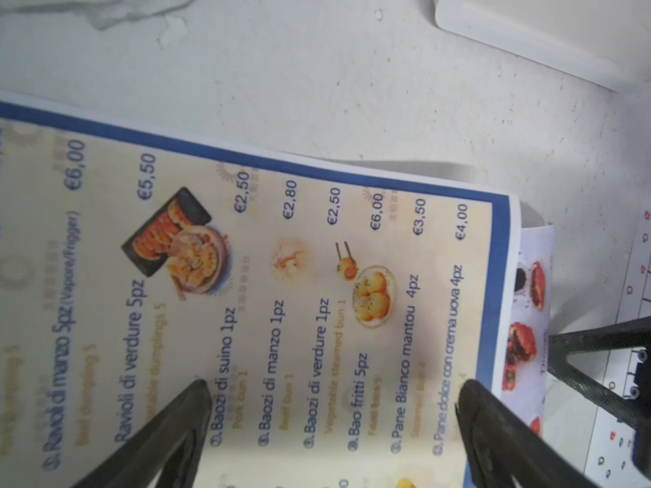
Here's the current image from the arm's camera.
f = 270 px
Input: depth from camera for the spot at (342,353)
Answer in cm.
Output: About 11.6 centimetres.
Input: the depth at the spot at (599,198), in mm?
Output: About 164 millimetres.
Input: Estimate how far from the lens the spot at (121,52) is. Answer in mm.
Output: About 84 millimetres.
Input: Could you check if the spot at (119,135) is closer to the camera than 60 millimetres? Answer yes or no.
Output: No.
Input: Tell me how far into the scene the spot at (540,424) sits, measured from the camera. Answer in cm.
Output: About 16.4 centimetres.
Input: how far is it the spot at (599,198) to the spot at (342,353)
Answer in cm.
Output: About 18.7 centimetres.
